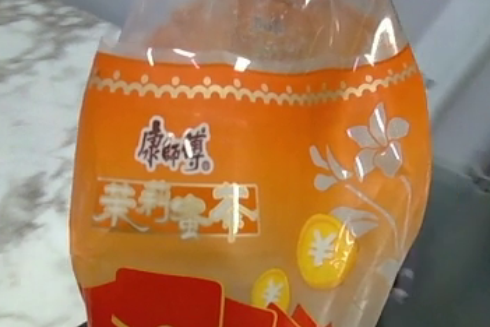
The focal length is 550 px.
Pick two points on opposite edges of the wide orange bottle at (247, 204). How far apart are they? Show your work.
True size ≈ 5.4 cm
Edges: (70, 204), (426, 204)
Size in the image = 426 - 70 = 356 px
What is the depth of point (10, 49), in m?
0.60
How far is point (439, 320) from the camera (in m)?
0.57
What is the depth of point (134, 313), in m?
0.07
